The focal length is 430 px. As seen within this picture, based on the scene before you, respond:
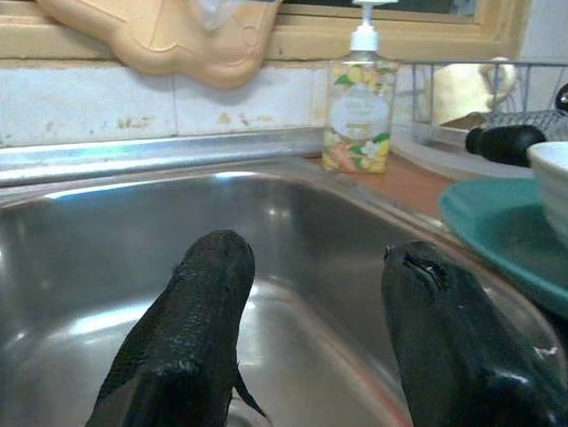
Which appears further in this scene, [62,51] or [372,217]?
[62,51]

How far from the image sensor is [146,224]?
42.6 centimetres

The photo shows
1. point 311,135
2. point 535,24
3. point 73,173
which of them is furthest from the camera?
point 535,24

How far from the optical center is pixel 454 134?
49.6cm

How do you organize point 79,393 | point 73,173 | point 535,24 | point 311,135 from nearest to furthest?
point 79,393 < point 73,173 < point 311,135 < point 535,24

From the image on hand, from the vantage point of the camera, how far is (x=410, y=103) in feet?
2.005

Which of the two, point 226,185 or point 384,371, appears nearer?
point 384,371

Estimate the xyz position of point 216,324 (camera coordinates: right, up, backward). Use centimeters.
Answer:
(-1.1, -1.8, -6.7)

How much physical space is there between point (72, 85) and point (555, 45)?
2.496 feet

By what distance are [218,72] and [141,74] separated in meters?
0.085

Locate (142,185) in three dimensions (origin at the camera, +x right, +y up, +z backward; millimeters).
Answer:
(-139, 27, -418)

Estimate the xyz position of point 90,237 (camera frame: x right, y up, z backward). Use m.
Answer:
(-0.186, -0.024, -0.406)

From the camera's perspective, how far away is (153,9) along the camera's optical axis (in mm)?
444

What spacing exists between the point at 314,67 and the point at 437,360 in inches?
21.10

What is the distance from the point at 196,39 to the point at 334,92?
0.162 metres

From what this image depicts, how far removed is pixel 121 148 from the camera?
0.469 metres

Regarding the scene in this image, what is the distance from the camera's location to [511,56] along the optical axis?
2.301 ft

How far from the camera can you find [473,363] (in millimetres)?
60

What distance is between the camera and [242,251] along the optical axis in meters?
0.097

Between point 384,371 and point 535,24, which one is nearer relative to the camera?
point 384,371

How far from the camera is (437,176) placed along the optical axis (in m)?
0.478

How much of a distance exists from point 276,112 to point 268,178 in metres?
0.138

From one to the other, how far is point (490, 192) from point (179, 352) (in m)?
0.294
